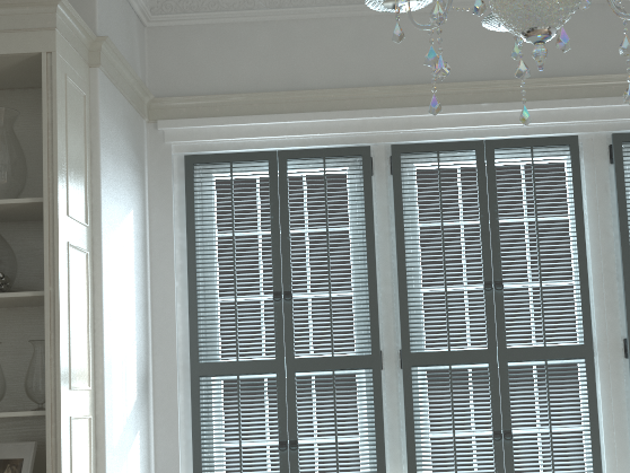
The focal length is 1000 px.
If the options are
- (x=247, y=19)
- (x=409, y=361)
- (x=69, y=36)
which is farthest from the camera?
(x=247, y=19)

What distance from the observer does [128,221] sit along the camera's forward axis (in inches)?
169

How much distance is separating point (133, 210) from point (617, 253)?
86.0 inches

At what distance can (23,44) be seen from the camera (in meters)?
3.57

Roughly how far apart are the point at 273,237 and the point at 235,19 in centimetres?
106

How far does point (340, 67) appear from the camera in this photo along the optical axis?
186 inches

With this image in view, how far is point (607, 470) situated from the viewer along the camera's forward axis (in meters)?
4.39

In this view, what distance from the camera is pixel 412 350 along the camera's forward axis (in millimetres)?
4476

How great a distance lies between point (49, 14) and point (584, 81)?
2410 mm

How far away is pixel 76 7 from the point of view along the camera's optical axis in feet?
13.2

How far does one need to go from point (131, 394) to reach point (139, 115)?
128 cm

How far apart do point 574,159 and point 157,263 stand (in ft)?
6.47

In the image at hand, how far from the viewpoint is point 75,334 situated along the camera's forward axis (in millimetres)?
3574

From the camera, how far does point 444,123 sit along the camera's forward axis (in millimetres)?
4647

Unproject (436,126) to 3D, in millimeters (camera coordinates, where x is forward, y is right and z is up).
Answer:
(4650, 564, 507)

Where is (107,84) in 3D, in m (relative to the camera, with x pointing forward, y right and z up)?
(4.09, -0.83, 0.61)

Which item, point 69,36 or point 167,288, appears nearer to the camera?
point 69,36

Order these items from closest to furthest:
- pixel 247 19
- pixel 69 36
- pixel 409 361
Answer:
pixel 69 36 < pixel 409 361 < pixel 247 19

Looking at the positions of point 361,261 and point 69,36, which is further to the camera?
point 361,261

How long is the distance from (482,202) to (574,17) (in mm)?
989

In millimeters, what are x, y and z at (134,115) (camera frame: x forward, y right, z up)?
(4517, -795, 533)

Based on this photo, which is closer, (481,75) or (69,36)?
(69,36)

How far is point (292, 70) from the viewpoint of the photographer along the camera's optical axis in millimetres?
4748
